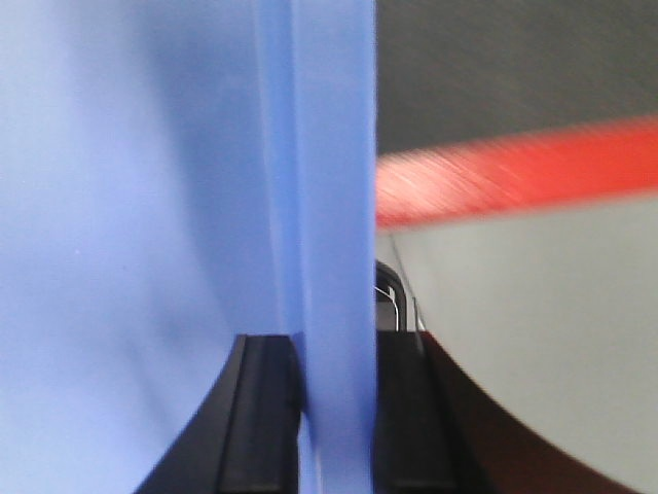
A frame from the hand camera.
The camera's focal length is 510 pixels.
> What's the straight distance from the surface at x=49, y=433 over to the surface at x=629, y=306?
I'd say 107.5 centimeters.
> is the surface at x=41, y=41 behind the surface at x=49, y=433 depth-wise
no
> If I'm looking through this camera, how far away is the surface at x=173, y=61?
It's roughly 12.9 centimeters from the lens.
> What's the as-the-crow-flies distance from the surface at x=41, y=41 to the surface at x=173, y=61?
The distance is about 3.4 centimeters.
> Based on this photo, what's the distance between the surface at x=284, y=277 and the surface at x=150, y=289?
Looks like 3.9 centimeters.
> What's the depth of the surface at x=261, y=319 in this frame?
It's about 15.3 centimeters away.
